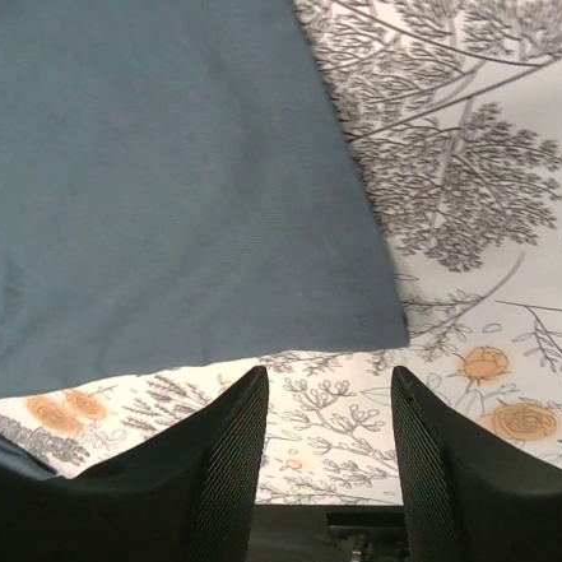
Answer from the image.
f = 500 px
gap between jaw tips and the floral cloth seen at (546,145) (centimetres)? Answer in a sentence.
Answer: From the end effector fingertips to the floral cloth seen at (546,145) it is 9.1 cm.
